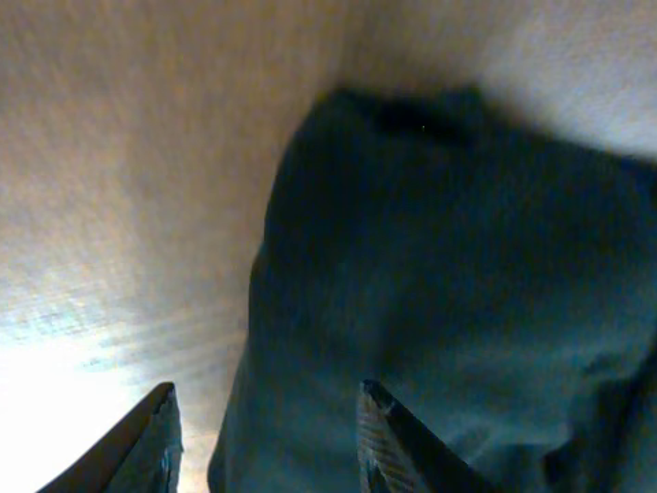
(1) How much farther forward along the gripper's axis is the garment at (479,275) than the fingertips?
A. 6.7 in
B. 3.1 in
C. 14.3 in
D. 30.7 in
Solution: B. 3.1 in
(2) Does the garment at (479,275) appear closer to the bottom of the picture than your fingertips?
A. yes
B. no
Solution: B. no
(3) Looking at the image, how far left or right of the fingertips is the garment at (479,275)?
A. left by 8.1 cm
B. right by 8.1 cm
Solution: B. right by 8.1 cm
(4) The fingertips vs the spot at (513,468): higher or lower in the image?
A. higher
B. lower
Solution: A. higher
